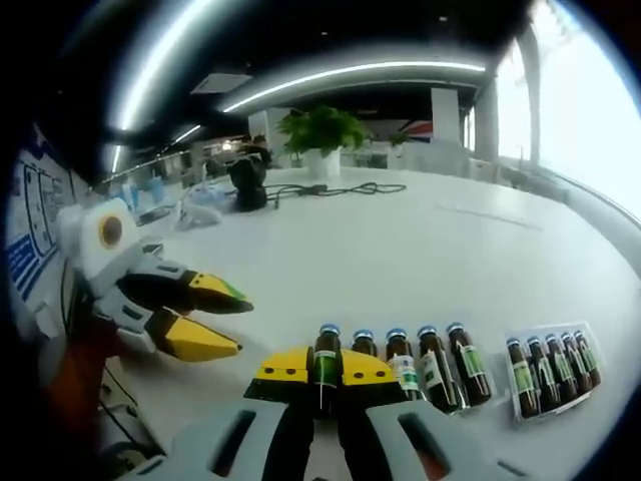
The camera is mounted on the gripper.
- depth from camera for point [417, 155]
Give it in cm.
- Roughly 133.5 cm.
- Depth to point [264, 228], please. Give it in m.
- Roughly 0.387 m.
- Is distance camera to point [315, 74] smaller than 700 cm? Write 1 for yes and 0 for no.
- 1
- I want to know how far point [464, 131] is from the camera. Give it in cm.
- Roughly 381.0 cm.
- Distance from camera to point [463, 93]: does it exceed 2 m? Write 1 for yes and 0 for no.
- 1
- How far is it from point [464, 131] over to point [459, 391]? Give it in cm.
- Roughly 563.3 cm.
